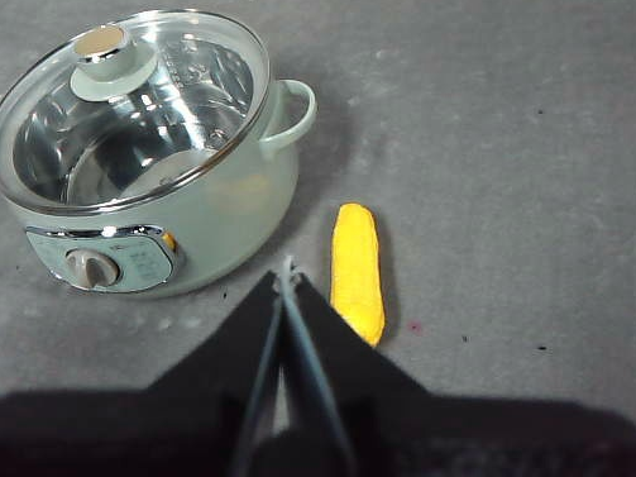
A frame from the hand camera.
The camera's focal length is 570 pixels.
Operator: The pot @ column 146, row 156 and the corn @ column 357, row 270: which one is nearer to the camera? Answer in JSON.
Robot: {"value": "corn"}
